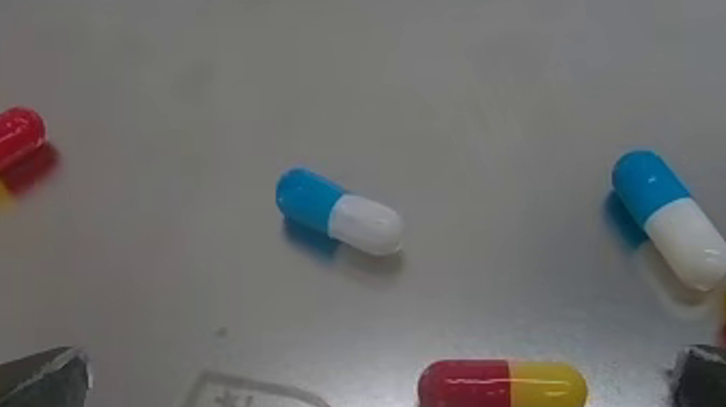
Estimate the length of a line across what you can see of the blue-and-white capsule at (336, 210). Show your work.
Physical size ~ 1.9 cm
Edges: (279, 186), (401, 239)
Size in the image = sqrt((401 - 279)**2 + (239 - 186)**2) = 133 px
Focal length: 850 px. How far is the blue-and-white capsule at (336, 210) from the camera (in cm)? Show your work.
Distance = focal length * physical size / size in the image = 850 * 1.9 / 133 = 12.1 cm
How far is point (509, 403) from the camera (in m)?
0.101
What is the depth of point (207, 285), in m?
0.124
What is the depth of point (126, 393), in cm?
11.6
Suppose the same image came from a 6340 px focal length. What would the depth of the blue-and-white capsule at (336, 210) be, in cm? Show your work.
Distance = focal length * physical size / size in the image = 6340 * 1.9 / 133 = 90.6 cm
